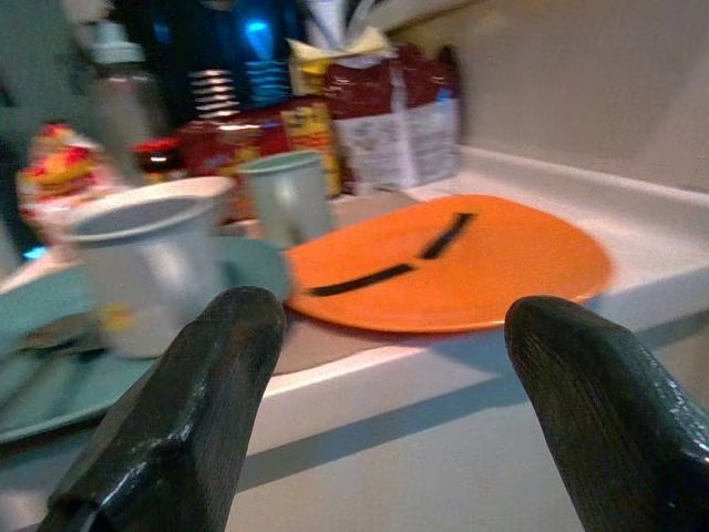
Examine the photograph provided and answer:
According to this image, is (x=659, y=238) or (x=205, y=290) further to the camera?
(x=659, y=238)

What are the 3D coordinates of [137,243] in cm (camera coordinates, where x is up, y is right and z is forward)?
(1.2, -11.3, 23.1)

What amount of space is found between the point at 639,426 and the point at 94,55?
0.673 meters

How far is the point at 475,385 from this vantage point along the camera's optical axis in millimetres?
290

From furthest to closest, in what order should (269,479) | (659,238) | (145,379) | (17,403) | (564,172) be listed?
(564,172) → (659,238) → (269,479) → (17,403) → (145,379)

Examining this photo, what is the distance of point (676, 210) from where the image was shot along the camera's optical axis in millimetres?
321

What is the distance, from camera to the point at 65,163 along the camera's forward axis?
1.572 ft

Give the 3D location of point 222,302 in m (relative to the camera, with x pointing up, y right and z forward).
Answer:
(-0.007, -0.027, 0.088)

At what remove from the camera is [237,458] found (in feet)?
0.258

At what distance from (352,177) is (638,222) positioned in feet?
1.093

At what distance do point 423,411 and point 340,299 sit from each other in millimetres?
90

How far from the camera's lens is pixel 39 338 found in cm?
28.9

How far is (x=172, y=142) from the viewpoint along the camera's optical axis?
1.804 ft

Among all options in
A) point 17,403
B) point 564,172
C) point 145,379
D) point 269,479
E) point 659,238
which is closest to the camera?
point 145,379

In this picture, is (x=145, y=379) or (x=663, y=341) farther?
(x=663, y=341)

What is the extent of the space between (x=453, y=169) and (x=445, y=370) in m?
0.394

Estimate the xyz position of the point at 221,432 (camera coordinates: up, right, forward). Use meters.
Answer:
(-0.025, -0.021, 0.068)

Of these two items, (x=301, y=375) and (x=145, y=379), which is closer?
(x=145, y=379)

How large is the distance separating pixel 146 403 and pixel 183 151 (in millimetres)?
534

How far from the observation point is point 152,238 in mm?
234

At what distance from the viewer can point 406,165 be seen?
1.884 feet

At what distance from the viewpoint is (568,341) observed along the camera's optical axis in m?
0.078

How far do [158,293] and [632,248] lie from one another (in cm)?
32.0
